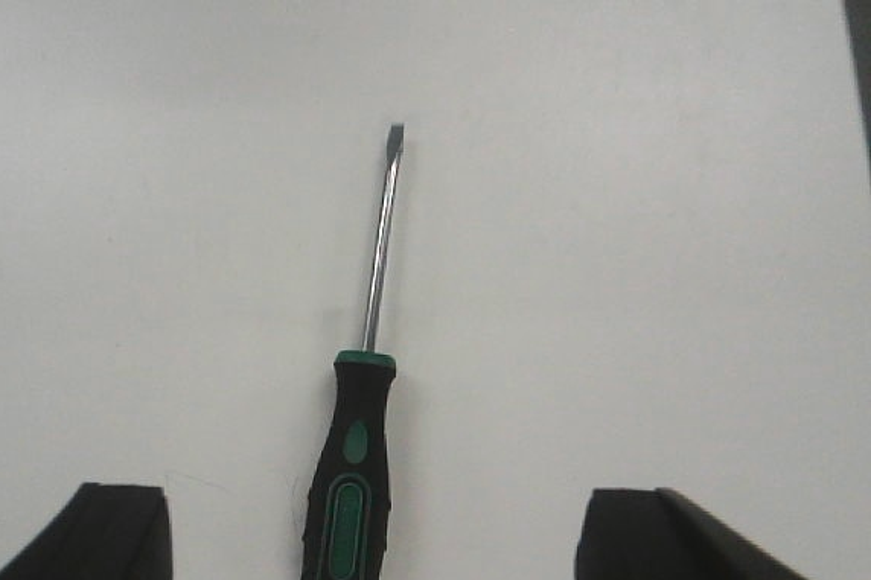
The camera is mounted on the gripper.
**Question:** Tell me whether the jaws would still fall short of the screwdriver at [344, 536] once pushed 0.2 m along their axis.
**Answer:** No.

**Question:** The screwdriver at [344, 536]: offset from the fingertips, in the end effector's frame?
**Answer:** 0.013 m to the left / 0.096 m down / 0.132 m forward.

